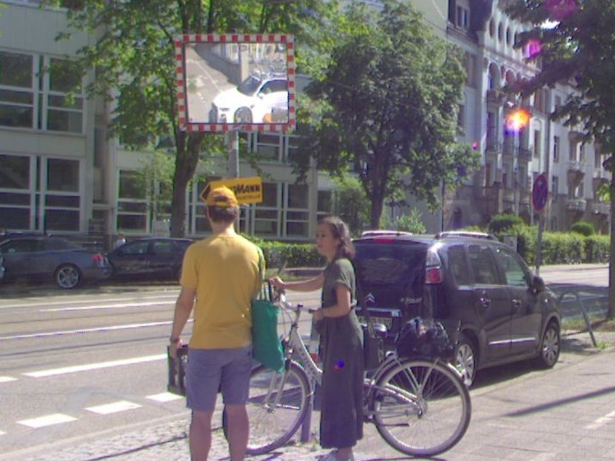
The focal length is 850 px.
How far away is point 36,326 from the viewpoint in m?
14.1

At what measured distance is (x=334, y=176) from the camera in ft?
138

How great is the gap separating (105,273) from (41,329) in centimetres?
1058

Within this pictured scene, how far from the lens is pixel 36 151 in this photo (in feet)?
111

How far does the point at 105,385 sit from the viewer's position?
9.09 meters

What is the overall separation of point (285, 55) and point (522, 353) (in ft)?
16.5

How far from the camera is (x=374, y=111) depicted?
3898 cm

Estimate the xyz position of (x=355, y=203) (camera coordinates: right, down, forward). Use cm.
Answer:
(274, -144, 4708)

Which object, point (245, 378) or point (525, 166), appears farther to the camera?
point (525, 166)

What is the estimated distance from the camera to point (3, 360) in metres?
10.5

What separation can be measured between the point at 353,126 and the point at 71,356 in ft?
90.2

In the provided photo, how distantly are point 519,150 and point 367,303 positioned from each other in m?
63.5

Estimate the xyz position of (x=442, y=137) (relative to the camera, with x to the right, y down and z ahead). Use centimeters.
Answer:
(613, -403, 3791)

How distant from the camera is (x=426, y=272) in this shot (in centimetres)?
852

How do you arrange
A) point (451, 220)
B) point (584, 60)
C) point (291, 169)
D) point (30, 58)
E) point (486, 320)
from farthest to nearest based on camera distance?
point (451, 220) > point (291, 169) > point (30, 58) > point (584, 60) > point (486, 320)

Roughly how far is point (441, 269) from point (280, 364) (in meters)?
3.87

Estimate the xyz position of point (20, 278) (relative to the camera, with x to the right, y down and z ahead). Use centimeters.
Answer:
(-758, 123, 2371)

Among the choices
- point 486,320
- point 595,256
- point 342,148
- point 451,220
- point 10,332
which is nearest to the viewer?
point 486,320

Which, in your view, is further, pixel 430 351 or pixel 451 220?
pixel 451 220

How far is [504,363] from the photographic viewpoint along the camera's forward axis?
9723 mm

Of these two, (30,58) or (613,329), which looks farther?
(30,58)

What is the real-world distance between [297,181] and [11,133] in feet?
51.6

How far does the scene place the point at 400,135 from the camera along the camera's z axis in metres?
39.2
